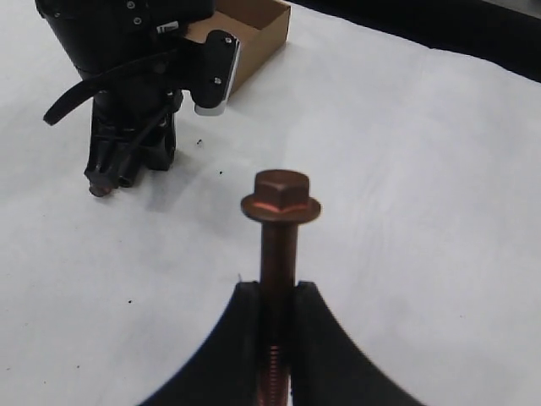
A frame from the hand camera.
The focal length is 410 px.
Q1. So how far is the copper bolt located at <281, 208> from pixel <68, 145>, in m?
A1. 0.388 m

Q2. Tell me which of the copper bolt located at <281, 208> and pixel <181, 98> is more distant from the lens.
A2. pixel <181, 98>

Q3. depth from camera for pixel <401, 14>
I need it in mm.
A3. 652 mm

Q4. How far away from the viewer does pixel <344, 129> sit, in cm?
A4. 47.7 cm

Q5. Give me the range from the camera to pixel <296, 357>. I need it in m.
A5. 0.094 m

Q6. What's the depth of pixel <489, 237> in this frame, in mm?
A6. 410 mm

